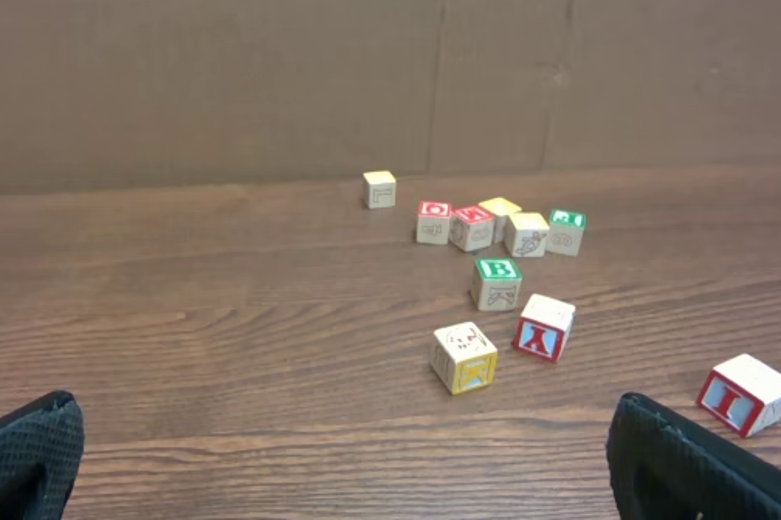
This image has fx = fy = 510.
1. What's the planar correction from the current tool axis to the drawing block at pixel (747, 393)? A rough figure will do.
227 mm to the right, 125 mm down
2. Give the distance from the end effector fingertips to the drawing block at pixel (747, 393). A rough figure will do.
295 mm
